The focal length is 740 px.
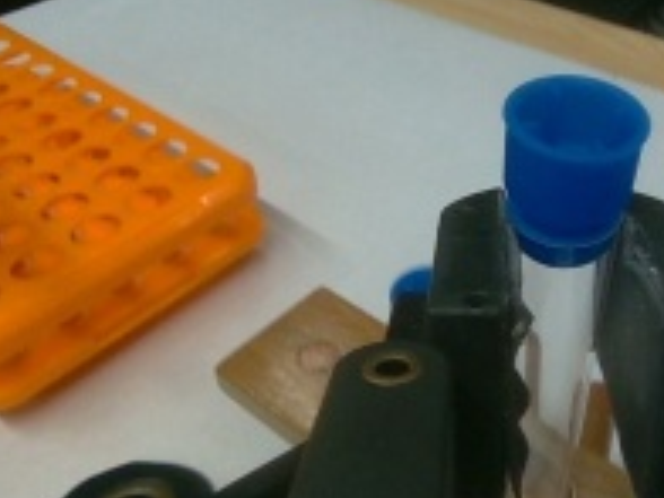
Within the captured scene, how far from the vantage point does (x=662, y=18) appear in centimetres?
172.8

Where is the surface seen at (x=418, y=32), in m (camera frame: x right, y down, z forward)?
(0.058, -0.145, 0.484)

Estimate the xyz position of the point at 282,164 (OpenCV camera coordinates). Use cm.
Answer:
(-2.3, -4.4, 39.0)

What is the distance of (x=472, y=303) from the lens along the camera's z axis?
76 millimetres

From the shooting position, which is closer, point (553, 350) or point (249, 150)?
point (553, 350)

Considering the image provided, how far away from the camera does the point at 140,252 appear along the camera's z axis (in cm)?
28.2

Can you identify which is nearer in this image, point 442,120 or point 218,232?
point 218,232

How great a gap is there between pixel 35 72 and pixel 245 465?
0.820ft

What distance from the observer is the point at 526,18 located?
0.520 metres

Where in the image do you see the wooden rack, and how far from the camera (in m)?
[309, 377], 0.175 m

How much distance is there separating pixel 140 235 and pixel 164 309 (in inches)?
1.92

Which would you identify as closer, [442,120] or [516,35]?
[442,120]

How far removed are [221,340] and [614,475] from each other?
0.642 ft

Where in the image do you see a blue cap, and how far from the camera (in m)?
[574,171], 0.070 m

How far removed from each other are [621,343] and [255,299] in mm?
246

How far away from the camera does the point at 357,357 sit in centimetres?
7.5

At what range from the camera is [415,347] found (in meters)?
0.074

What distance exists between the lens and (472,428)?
0.263 ft

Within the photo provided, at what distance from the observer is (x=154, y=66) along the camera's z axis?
49.1 centimetres
